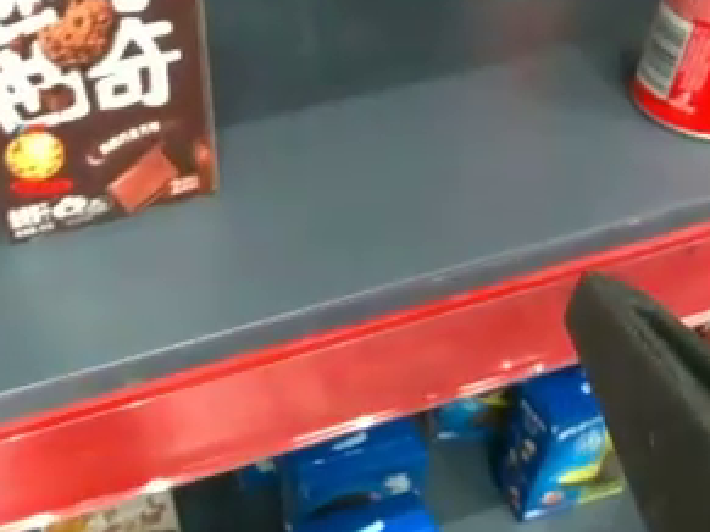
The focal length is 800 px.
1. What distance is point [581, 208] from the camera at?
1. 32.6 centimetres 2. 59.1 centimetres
1.
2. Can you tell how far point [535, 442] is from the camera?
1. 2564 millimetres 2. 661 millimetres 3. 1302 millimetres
2.
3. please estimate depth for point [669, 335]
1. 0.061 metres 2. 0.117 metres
2.
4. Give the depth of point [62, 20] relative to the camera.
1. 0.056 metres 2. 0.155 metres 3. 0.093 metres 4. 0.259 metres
4.
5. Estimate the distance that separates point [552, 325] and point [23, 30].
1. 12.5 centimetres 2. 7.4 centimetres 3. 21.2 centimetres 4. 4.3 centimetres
3.
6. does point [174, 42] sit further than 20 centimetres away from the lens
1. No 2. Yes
2.
